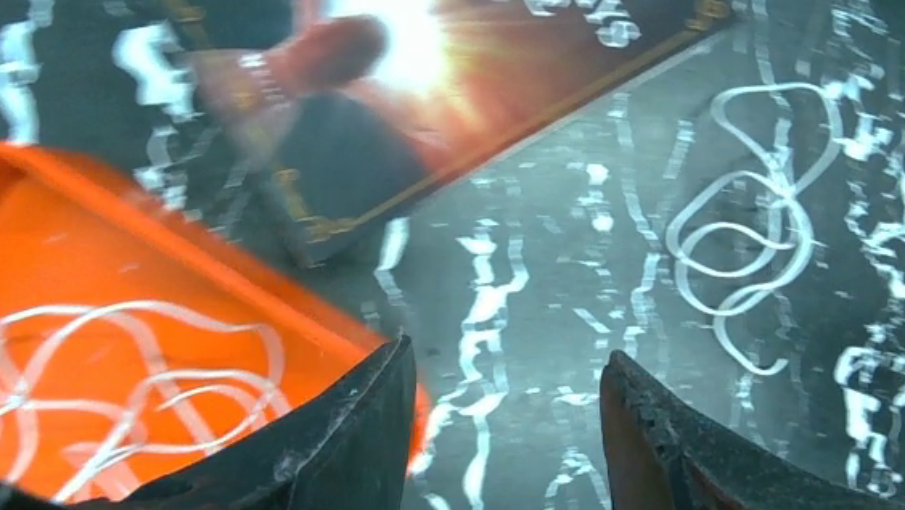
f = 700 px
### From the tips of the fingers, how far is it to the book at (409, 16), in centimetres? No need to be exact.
Around 18 centimetres to the book at (409, 16).

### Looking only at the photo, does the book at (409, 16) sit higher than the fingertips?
Yes.

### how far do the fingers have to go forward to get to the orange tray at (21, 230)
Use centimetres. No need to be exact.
About 10 centimetres, forward only.

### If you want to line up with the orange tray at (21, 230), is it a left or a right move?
I'm going with left.

